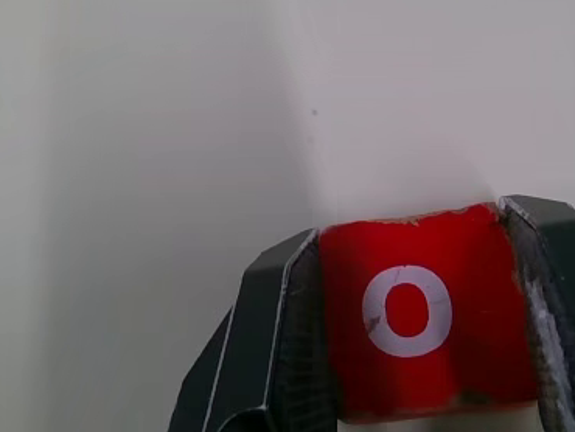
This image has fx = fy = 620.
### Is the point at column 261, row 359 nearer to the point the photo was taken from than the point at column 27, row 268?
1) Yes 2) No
1) Yes

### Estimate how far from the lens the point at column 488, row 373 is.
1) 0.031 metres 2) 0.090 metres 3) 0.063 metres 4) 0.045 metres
2) 0.090 metres

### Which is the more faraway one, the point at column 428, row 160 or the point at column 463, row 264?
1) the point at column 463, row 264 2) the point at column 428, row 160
2) the point at column 428, row 160

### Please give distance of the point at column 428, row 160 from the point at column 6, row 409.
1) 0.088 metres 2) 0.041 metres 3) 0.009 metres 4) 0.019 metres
1) 0.088 metres

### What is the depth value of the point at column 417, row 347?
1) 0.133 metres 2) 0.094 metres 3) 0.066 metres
2) 0.094 metres

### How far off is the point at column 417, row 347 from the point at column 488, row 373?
0.011 metres

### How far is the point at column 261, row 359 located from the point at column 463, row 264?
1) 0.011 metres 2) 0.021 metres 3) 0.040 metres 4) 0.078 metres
3) 0.040 metres

